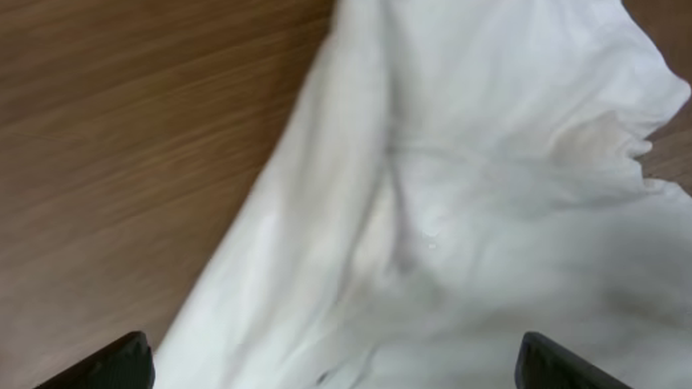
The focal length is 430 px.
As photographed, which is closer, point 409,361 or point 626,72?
point 409,361

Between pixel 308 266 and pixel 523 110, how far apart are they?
0.146 meters

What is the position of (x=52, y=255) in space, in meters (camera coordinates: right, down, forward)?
(-0.143, 0.030, 0.205)

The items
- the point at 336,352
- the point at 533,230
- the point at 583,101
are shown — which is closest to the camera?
the point at 336,352

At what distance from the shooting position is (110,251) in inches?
8.16

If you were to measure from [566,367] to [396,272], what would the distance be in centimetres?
14.0

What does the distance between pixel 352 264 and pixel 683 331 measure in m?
0.171

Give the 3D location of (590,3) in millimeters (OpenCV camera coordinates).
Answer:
(147, -115, 262)

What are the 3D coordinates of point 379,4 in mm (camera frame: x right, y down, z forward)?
(19, -110, 251)

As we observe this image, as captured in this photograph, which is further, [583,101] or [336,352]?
[583,101]

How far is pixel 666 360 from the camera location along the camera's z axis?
21.4 centimetres

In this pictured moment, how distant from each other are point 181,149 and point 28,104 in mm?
85

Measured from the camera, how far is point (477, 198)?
227 millimetres

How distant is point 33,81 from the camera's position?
0.225 m

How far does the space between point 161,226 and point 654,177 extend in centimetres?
26.3

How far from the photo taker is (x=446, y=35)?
24.9cm

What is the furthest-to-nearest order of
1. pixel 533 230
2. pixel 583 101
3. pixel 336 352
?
1. pixel 583 101
2. pixel 533 230
3. pixel 336 352

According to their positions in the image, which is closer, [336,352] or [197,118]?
[336,352]

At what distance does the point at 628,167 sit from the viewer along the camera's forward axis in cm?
23.8

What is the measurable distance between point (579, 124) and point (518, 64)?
0.048 m

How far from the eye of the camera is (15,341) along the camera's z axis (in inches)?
7.64

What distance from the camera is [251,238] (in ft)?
0.701

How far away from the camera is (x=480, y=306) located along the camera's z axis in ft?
0.701
